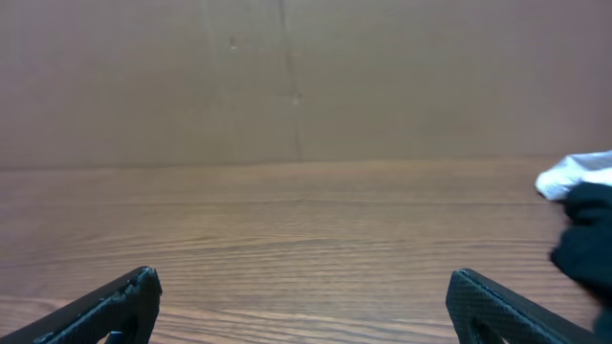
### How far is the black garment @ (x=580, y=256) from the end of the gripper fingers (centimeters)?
35 cm in a straight line.

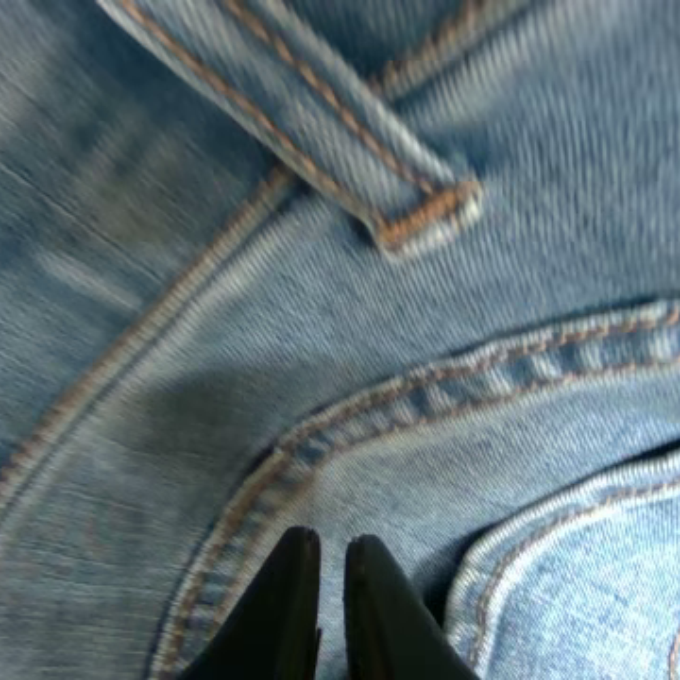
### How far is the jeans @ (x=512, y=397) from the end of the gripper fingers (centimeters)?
6 cm in a straight line.

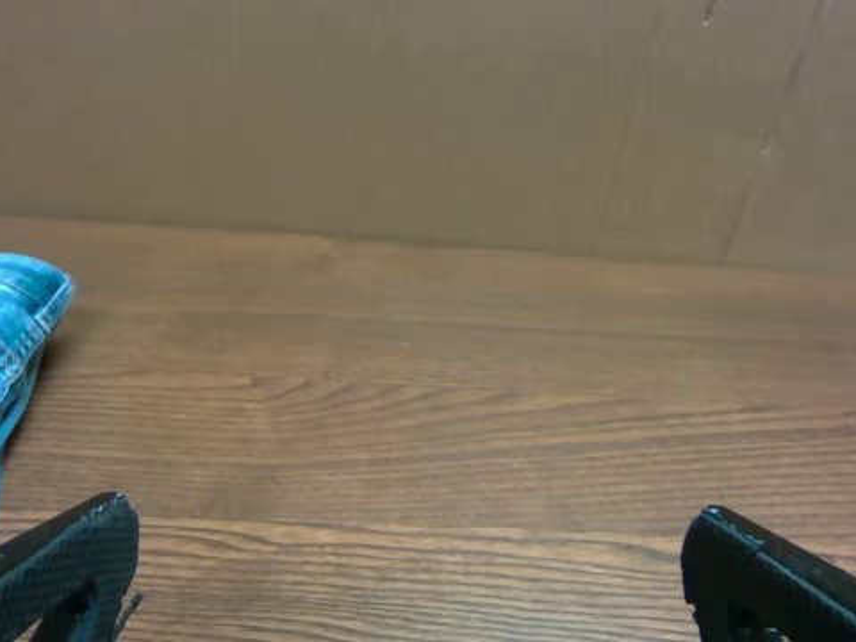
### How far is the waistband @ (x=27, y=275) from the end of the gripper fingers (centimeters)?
36 cm in a straight line.

